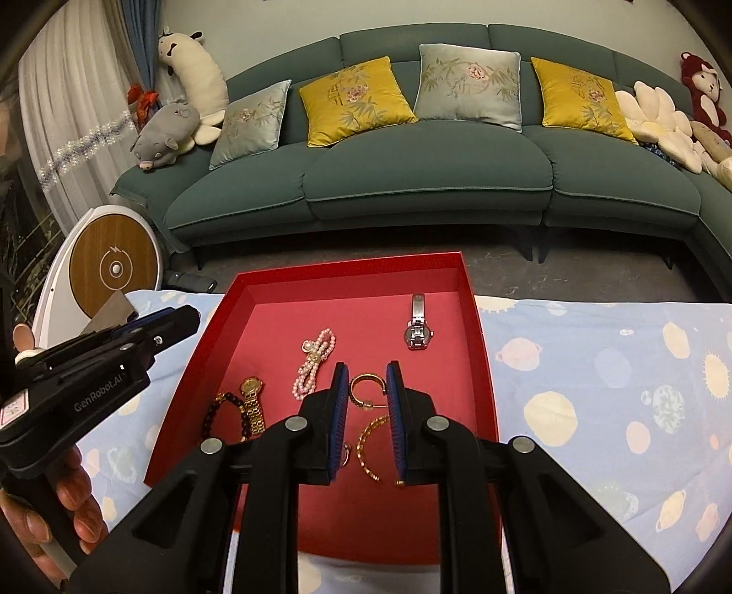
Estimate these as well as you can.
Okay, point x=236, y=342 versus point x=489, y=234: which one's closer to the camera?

Should be point x=236, y=342.

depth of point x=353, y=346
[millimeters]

About 256 millimeters.

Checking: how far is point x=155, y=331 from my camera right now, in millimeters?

Roughly 115 millimeters.

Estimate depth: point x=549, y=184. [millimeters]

I'd estimate 584 millimeters.

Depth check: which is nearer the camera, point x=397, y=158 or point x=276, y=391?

Should be point x=276, y=391.

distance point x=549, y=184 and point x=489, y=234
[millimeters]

It's about 391 millimeters.

